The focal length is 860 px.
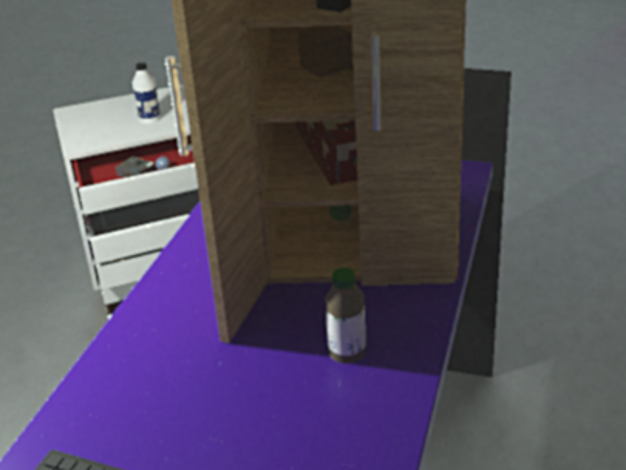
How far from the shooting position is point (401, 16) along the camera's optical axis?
1076mm

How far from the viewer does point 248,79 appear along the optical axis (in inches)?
45.36

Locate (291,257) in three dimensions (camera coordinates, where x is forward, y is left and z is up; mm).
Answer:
(1385, 34, -35)

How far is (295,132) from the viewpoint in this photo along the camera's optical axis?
1.440m

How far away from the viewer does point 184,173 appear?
224.1 centimetres

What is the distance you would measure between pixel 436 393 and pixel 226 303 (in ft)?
1.019

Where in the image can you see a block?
(325, 50)

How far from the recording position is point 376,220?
1256 mm

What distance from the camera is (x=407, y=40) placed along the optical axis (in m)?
1.095

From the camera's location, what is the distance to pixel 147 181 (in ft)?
7.272

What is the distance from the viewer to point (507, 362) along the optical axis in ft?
7.177

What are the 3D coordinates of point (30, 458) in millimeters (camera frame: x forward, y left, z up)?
(1092, 345, -271)

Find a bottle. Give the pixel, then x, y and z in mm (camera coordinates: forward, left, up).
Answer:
[345,317], at (1145, -43, -108)
